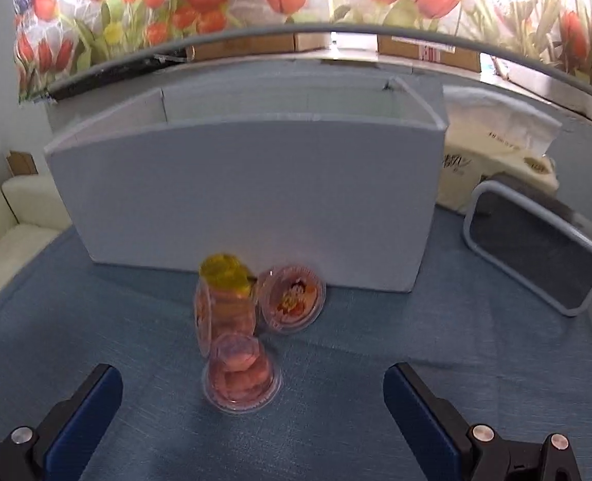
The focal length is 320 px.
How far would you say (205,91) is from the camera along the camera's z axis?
34.2 centimetres

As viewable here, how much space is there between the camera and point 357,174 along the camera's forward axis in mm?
171

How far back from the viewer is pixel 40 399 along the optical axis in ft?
0.461

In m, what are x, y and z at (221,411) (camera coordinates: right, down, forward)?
(-0.038, 0.092, 0.150)

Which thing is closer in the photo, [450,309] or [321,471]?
[321,471]

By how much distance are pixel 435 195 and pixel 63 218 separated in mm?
960

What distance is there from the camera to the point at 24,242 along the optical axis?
752 millimetres

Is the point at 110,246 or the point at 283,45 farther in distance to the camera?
the point at 283,45

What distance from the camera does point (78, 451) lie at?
0.057 metres

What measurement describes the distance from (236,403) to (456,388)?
13.0 centimetres

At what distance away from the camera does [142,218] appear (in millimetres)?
213

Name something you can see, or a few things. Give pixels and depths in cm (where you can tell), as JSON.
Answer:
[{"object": "box", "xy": [250, 192], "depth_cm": 18.8}, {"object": "cartoon lid", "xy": [291, 300], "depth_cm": 18.8}, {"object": "yellow cup", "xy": [226, 273], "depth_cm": 20.1}, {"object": "grey-framed mirror", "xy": [538, 255]}]

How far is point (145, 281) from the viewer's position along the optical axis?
234 mm

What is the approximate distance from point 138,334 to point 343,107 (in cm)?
30.4

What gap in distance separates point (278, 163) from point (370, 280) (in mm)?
101

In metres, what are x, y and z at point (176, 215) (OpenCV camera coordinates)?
(-0.082, -0.019, 0.207)

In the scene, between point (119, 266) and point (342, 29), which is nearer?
point (119, 266)

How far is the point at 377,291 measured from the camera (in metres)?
0.221
